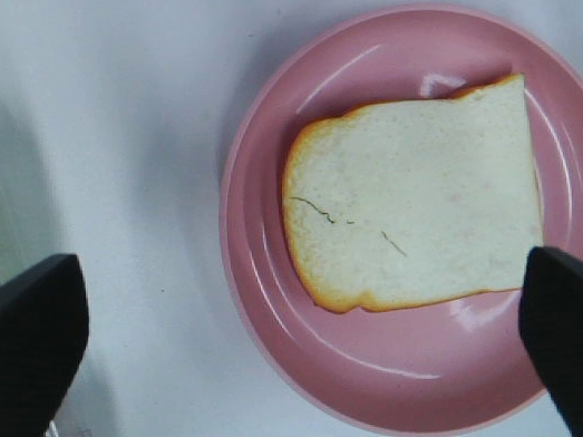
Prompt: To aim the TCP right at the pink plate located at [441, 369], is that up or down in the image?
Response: Down

